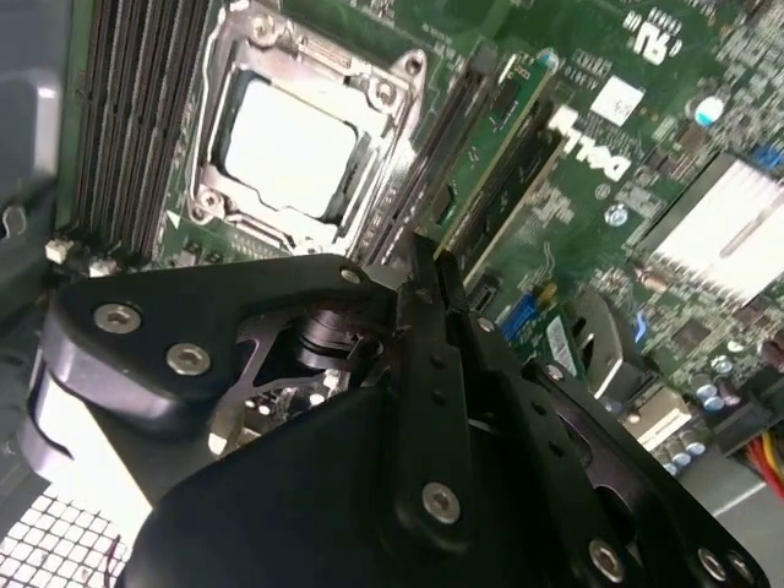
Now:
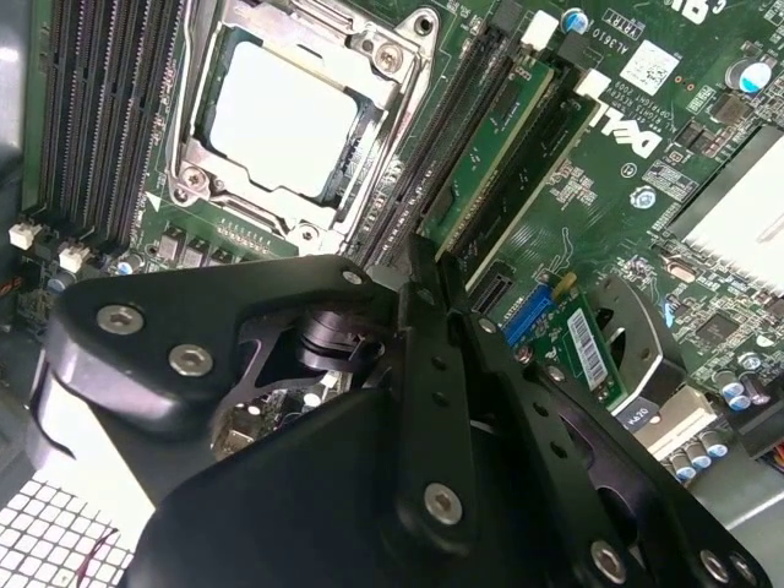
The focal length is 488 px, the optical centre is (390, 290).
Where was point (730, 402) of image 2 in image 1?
[705, 403]
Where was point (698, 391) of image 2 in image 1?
[676, 392]
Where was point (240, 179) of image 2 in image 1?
[251, 200]
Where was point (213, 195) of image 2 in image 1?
[227, 214]
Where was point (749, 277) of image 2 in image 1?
[715, 287]
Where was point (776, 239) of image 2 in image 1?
[735, 253]
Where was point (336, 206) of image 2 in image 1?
[338, 223]
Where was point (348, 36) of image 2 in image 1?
[346, 76]
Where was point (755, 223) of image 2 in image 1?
[715, 239]
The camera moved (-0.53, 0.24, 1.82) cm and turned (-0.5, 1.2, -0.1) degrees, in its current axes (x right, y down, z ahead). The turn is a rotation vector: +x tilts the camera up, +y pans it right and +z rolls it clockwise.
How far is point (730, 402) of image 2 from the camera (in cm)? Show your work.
In image 1: (705, 403)
Lens distortion: small
Without the rotation = (705, 403) rotated by (0.5, -1.2, 0.1) degrees = (690, 398)
Shift in x = 690 − 730 = -40 px
Pixels from centre = 690 − 390 = 300 px
Depth = (focal length × move right − pixels from centre × move ahead) / shift = (488 × (-0.53) − 300 × 1.82) / (-40) = (-258.64 − 546) / (-40) = -804.64 / (-40) = 20.1 cm
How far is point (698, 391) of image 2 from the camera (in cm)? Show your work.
In image 1: (676, 392)
Lens distortion: small
Without the rotation = (676, 392) rotated by (0.5, -1.2, 0.1) degrees = (662, 387)
Shift in x = 662 − 698 = -36 px
Pixels from centre = 662 − 390 = 272 px
Depth = (focal length × move right − pixels from centre × move ahead) / shift = (488 × (-0.53) − 272 × 1.82) / (-36) = (-258.64 − 495.04) / (-36) = -753.68 / (-36) = 20.9 cm
